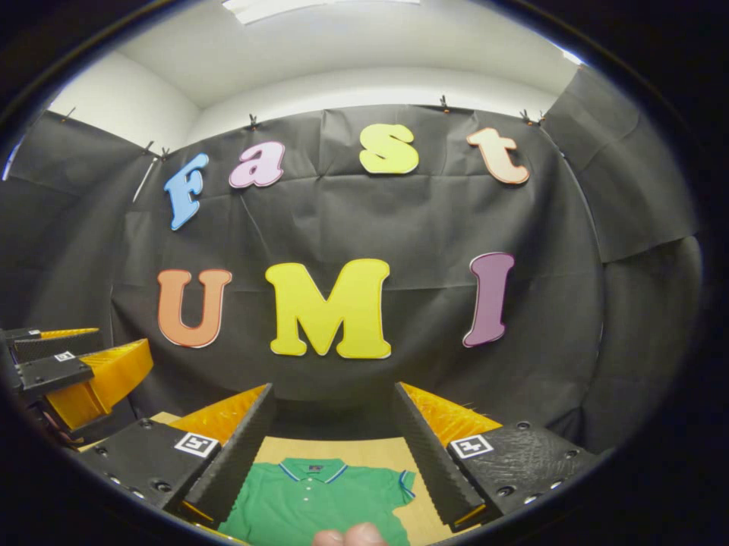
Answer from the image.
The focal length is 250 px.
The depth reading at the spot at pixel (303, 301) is 66.1 centimetres.
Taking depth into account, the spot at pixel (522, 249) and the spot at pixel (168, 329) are 115.6 centimetres apart.
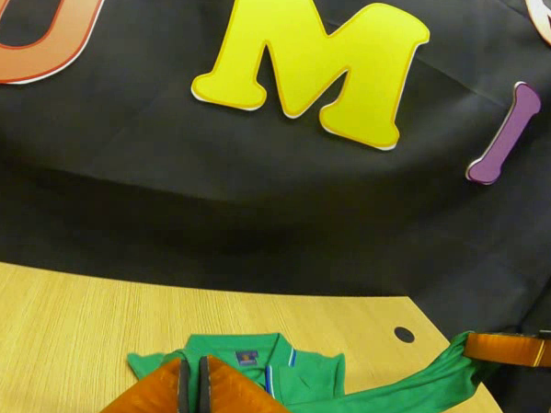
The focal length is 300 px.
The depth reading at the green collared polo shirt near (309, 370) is 33.3 centimetres.
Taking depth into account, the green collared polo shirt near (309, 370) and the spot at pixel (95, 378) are 27.0 centimetres apart.
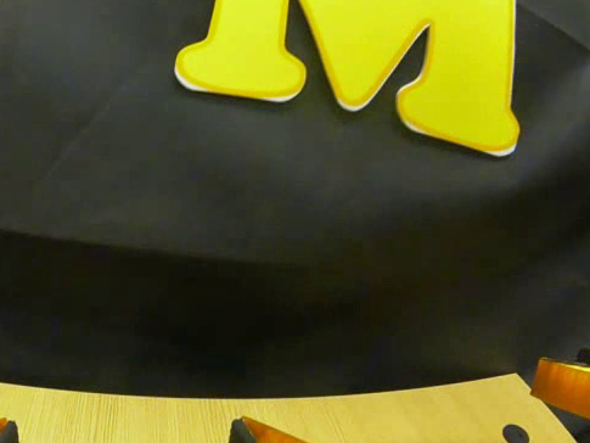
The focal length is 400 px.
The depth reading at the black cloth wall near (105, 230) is 24.8 centimetres.
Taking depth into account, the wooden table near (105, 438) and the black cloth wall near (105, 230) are 19.4 centimetres apart.
